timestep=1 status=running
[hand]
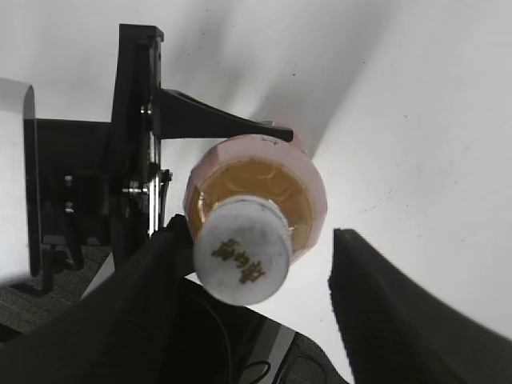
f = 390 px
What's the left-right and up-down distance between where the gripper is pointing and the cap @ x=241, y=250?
left: 0.4 cm, up: 0.9 cm
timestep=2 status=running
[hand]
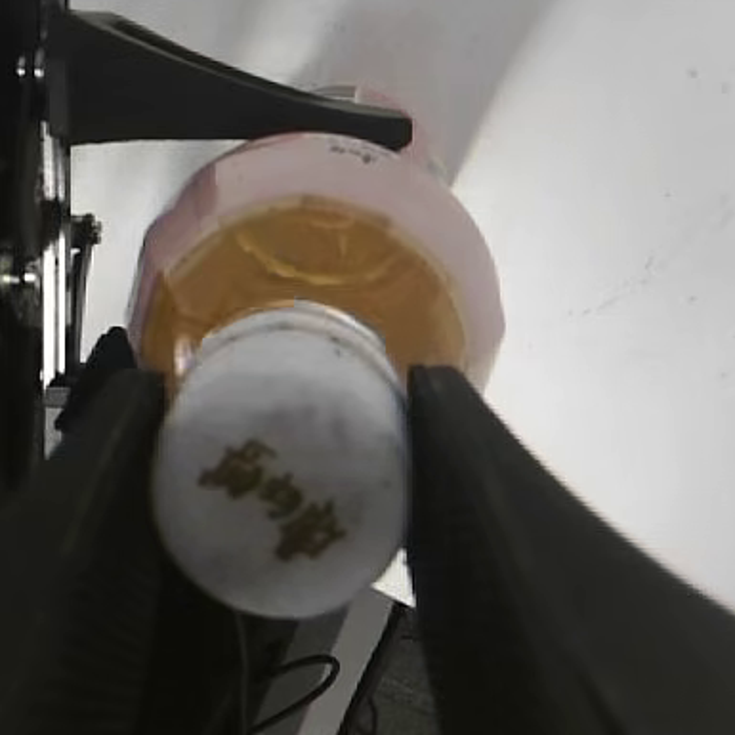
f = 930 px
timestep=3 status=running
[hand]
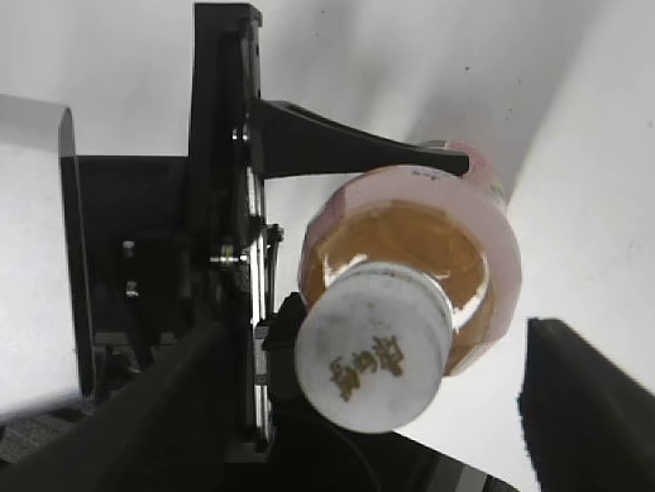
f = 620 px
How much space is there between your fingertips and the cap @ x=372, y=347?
around 1.1 cm
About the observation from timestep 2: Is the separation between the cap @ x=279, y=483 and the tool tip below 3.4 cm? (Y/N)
Y
